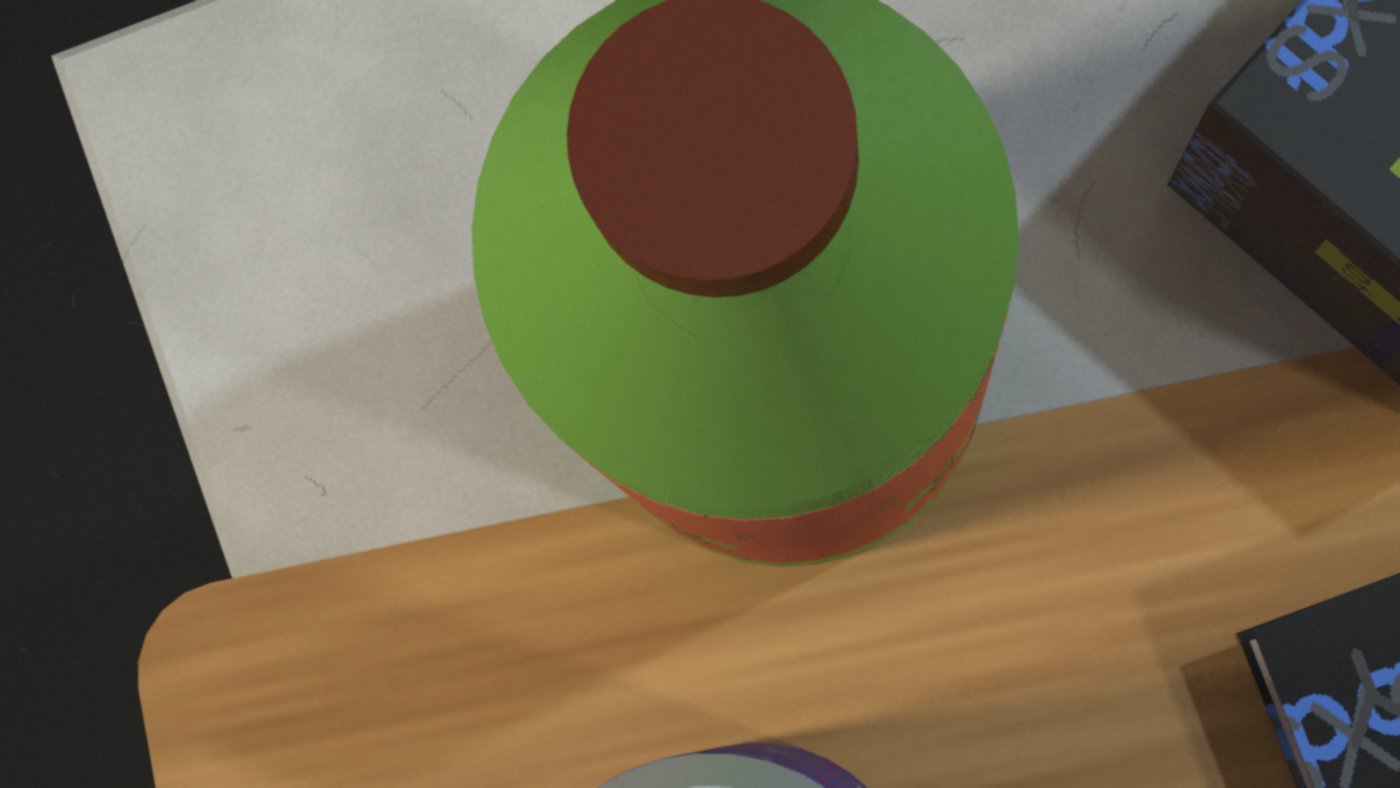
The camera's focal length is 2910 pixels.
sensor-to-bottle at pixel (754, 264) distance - 30 centimetres.
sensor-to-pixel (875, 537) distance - 48 centimetres.
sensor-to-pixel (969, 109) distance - 36 centimetres.
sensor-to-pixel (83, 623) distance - 135 centimetres.
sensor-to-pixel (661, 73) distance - 30 centimetres.
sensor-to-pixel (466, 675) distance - 50 centimetres.
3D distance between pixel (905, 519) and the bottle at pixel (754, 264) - 19 centimetres.
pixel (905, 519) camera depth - 48 centimetres.
